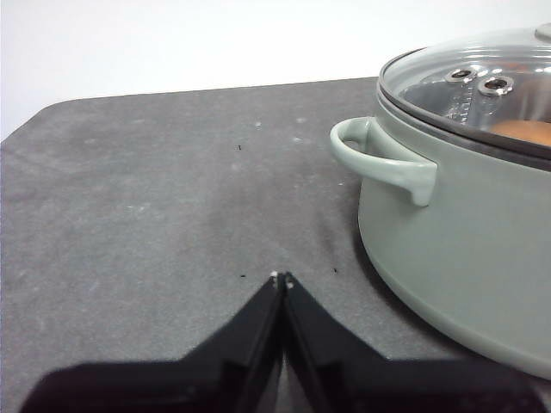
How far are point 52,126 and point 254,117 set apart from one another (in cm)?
31.0

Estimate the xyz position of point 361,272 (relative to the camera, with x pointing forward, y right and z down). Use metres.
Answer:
(0.306, 0.062, 0.051)

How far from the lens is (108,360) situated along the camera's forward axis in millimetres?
249

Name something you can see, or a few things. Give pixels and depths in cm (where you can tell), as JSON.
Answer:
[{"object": "pot", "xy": [464, 233], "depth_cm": 19.3}, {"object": "potato", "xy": [523, 132]}]

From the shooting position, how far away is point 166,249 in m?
0.340

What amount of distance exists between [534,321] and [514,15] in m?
0.744

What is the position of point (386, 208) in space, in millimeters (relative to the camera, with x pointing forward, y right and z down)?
(240, 64, 1)

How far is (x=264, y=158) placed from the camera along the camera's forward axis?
48.0 centimetres

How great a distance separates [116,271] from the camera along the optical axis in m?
0.318

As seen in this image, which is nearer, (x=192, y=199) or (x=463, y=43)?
(x=463, y=43)

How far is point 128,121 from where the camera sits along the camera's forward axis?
60.5 cm

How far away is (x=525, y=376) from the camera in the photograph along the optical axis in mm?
218

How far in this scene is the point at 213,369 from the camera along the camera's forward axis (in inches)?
2.19

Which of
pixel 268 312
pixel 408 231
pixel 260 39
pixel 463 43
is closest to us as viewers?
pixel 268 312

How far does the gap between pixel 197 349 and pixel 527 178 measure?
15.0 centimetres

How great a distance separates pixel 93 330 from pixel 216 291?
0.283 ft

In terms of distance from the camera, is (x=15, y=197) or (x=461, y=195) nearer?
(x=461, y=195)

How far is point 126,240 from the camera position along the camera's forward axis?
1.155 ft
